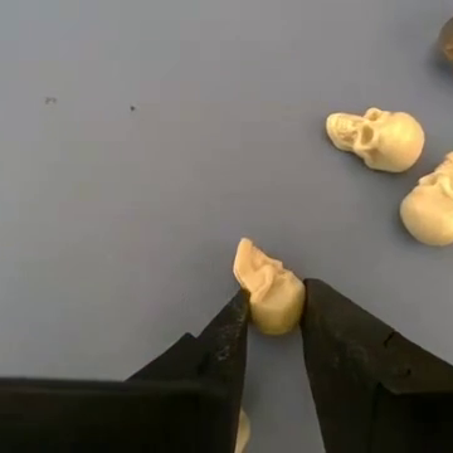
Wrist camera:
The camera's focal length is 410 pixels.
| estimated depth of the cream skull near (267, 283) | 3.8 inches. |
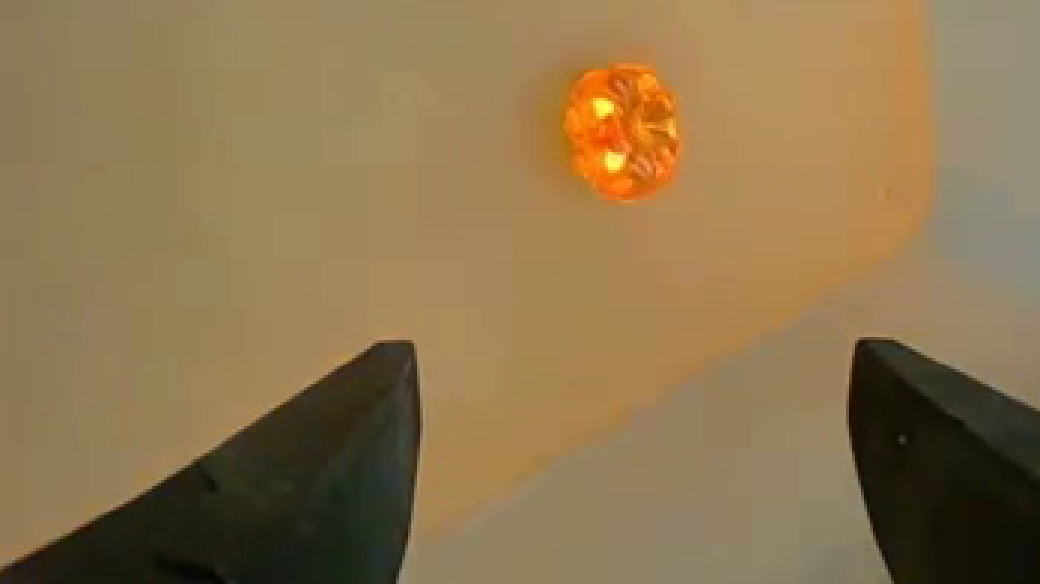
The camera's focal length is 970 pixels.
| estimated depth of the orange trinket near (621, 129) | 6.6 inches. |
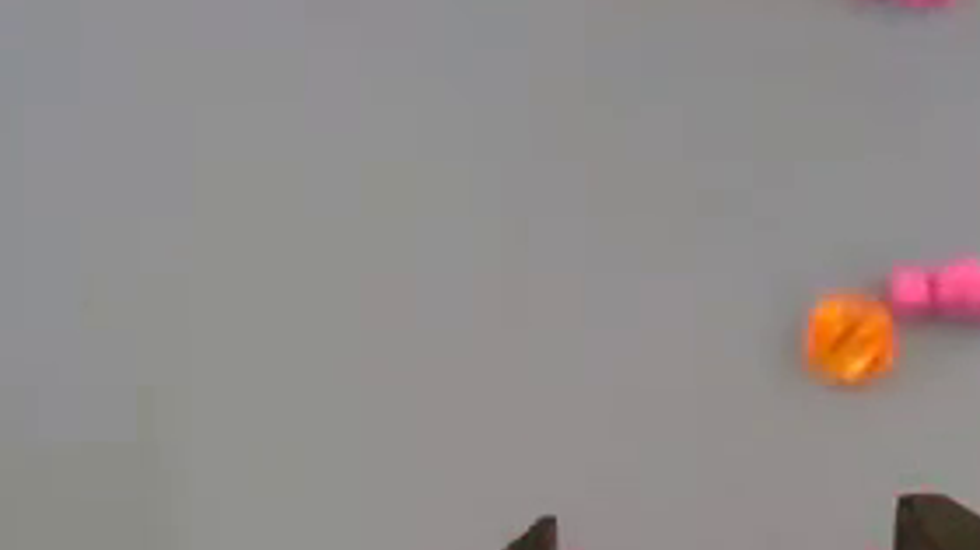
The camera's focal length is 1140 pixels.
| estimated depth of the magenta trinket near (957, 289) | 11.9 inches. |
